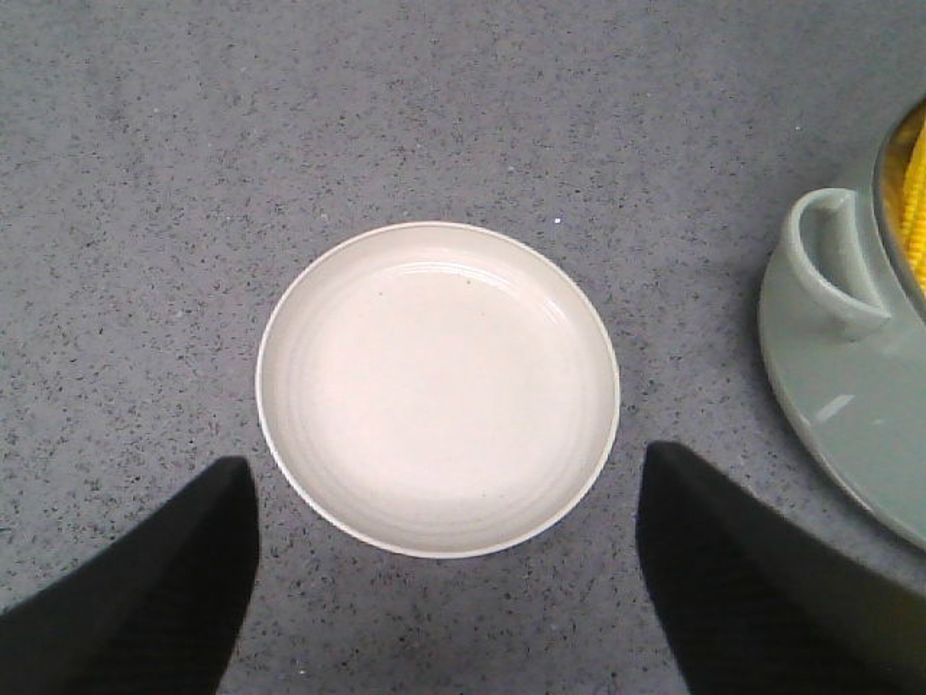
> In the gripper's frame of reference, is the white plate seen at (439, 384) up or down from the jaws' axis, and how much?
111 mm down.
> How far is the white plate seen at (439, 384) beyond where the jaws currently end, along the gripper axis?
259 mm.
